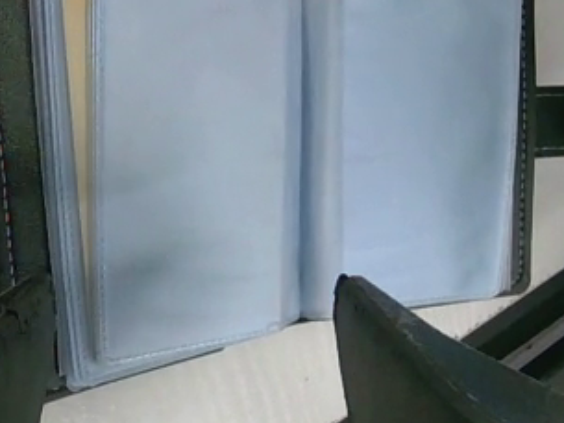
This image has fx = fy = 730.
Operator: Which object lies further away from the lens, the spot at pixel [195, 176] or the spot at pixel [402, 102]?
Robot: spot at pixel [402, 102]
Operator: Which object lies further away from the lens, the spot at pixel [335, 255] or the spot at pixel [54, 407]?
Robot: spot at pixel [335, 255]
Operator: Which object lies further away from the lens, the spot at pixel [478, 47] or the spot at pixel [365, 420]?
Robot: spot at pixel [478, 47]
